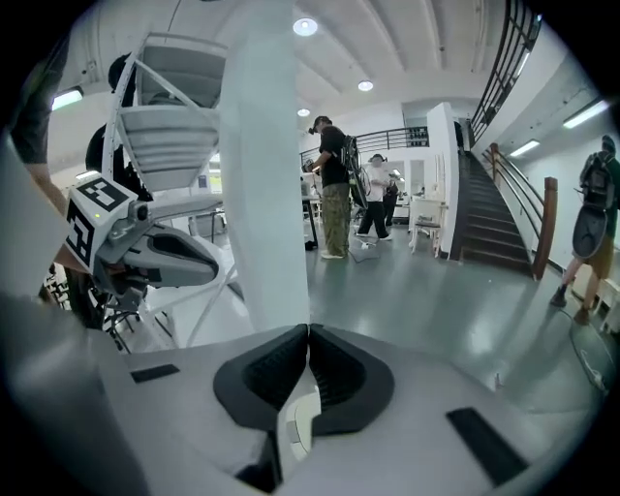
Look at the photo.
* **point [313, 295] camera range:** 1.053 meters.
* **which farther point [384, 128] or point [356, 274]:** Point [384, 128].
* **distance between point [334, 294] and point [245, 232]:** 0.820 meters.
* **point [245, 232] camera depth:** 0.457 meters.
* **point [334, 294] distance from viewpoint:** 1.054 meters.
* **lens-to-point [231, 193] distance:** 0.465 meters.
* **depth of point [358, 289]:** 1.114 meters.
